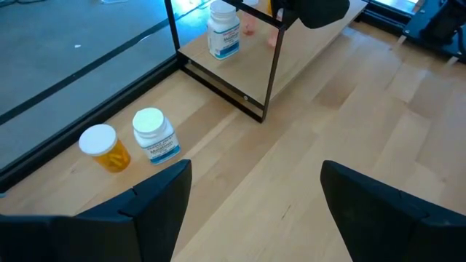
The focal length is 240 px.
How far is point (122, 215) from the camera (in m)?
0.06
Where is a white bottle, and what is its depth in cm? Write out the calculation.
Pixel: (154, 135)
Endpoints: (137, 143), (172, 125)
Size in pixels = √((172 - 137)² + (143 - 125)²) = 39 px
True size ≈ 5.0 cm
Depth = focal length · true size / size in pixels = 240 · 5.0 / 39 = 30.8 cm
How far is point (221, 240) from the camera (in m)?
0.30
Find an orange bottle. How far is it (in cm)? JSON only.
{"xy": [105, 148], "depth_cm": 29.3}
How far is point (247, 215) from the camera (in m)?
0.32
